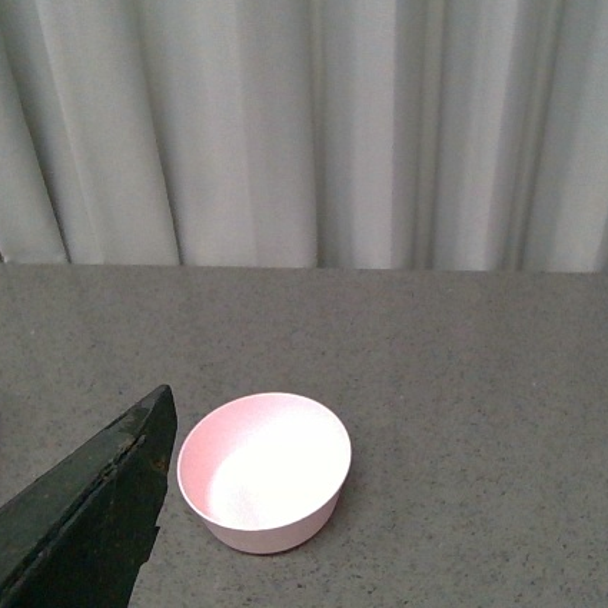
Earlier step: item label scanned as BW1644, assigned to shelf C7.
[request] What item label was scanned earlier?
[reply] The item label scanned earlier was BW1644.
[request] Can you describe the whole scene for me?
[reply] A pale pink, empty bowl sits on a grey speckled surface. Light grey curtains hang across the background. A dark, worn-edged piece, probably part of the gripper, reaches in from the lower left.
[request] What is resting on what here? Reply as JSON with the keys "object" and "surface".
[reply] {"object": "pale pink bowl", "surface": "grey speckled surface"}
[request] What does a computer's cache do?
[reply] A cache keeps frequently used data close at hand so the computer can get to it faster.
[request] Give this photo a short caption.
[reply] Empty pale pink bowl before a curtain
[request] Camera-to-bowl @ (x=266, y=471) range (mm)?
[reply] 441
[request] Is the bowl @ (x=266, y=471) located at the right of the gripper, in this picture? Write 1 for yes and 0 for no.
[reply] 0
